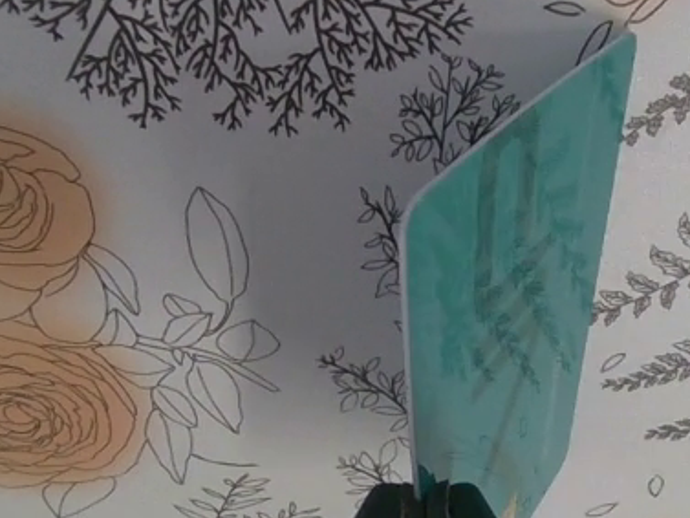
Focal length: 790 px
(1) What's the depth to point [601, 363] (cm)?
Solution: Approx. 13.5 cm
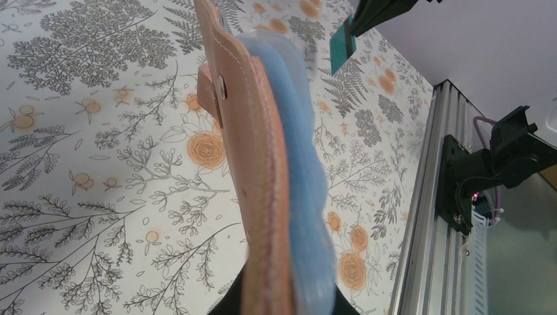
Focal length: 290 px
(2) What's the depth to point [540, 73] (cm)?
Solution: Approx. 60.4 cm
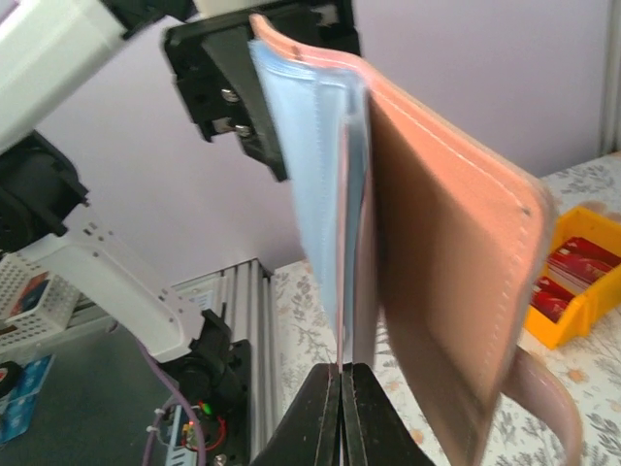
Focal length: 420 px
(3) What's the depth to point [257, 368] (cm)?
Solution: Approx. 62.9 cm
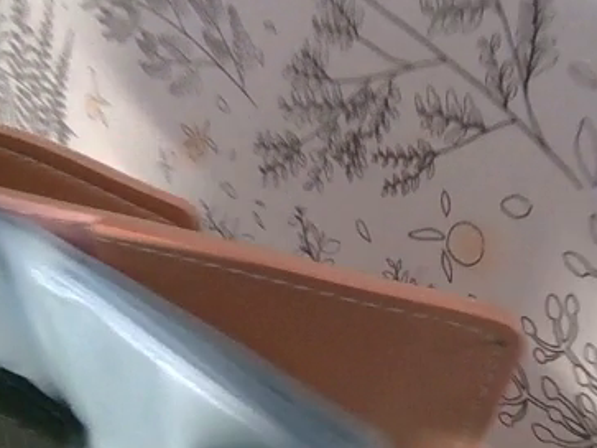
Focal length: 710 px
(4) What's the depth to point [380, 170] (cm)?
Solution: Approx. 15.6 cm
